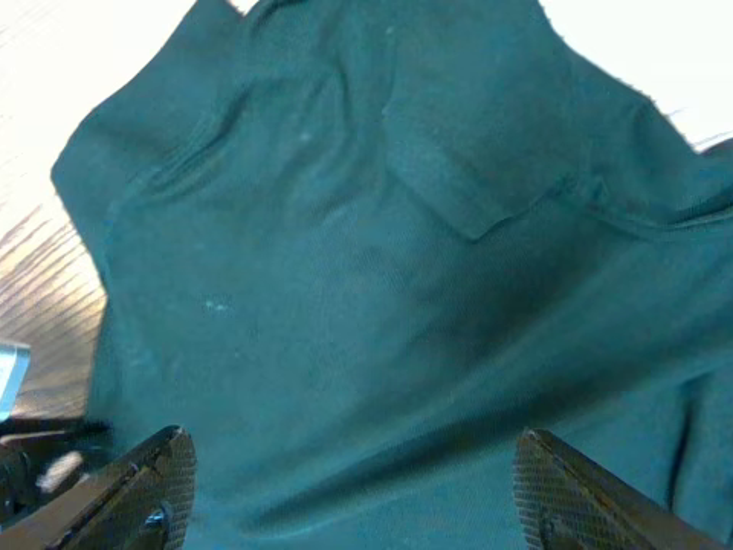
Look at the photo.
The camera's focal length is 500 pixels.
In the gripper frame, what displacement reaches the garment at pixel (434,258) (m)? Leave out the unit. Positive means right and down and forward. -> 0.044, 0.036, 0.182
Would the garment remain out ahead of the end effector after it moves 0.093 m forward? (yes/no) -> yes
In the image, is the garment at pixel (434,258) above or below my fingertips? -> above
